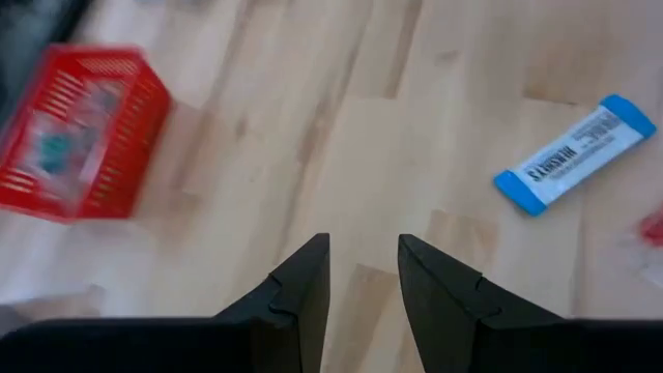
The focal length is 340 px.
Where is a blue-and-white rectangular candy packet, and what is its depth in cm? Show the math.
Location: (573, 153)
Opposite edges: (511, 200), (638, 108)
Size in the image = √((638 − 511)² + (200 − 108)²) = 157 px
Real size ≈ 9.5 cm
Distance = focal length × real size ÷ size in the image = 340 × 9.5 ÷ 157 = 20.6 cm
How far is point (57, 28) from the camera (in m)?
0.387
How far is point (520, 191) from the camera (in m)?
0.209
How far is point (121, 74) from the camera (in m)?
0.300
